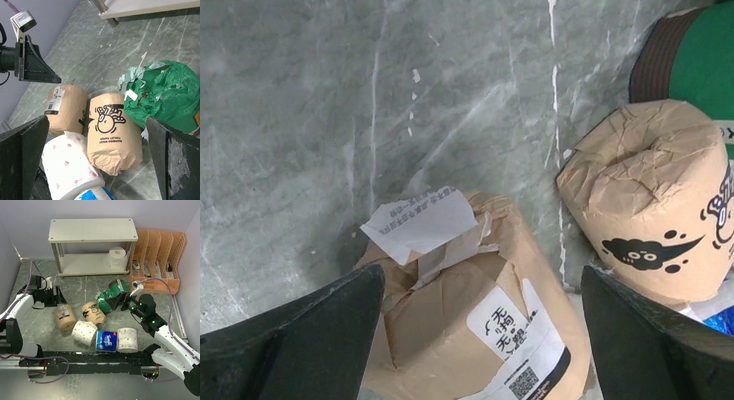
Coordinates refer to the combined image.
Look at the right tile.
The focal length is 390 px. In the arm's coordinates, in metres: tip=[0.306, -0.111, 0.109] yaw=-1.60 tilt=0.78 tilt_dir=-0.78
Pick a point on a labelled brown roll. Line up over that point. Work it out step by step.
Labelled brown roll: pixel (468, 353)
Spot straight below the gripper: (470, 257)
Offset right in the picture ≈ -0.011 m
Offset up in the picture ≈ -0.035 m
Picture right, in the arm's axes = (cos(yaw), sin(yaw)) = (cos(-1.60), sin(-1.60)) = (-0.029, -1.000)
Picture up, in the arm's axes = (-sin(yaw), cos(yaw)) = (1.000, -0.029)
Move = offset right × picture right + offset up × picture up = -0.011 × (-0.029, -1.000) + (-0.035) × (1.000, -0.029) = (-0.035, 0.012) m
Goal = tip + move = (0.306, -0.111) + (-0.035, 0.012) = (0.271, -0.099) m
Distance to move = √((-0.035)² + 0.012²) = 0.037 m
Lined up to begin with (within 0.02 m)? 0.037 ≥ 0.02, so no
